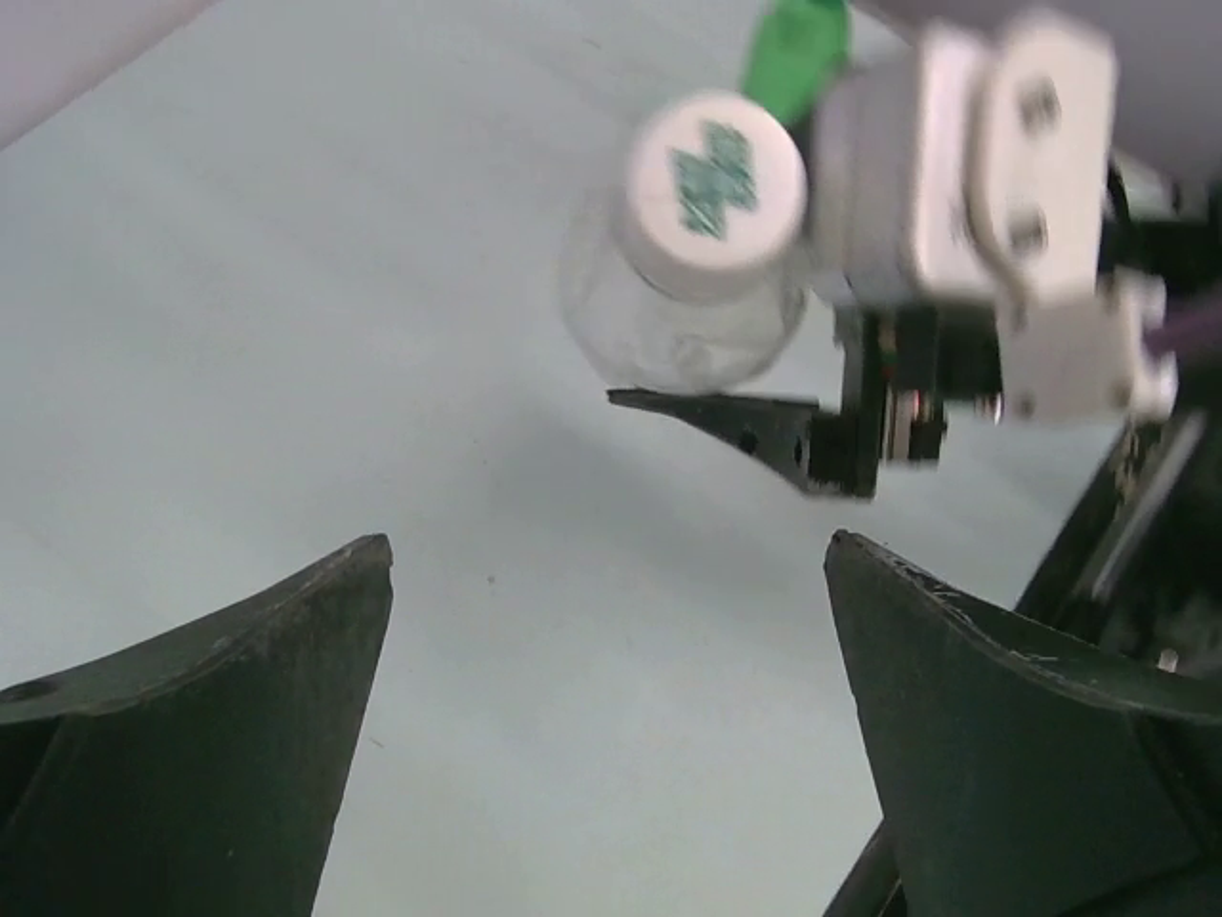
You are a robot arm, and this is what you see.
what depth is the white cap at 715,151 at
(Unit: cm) 11.8 cm from the camera.
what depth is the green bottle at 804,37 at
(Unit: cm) 42.3 cm from the camera.
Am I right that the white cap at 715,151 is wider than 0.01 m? Yes.
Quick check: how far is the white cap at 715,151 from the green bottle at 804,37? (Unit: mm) About 373 mm apart.
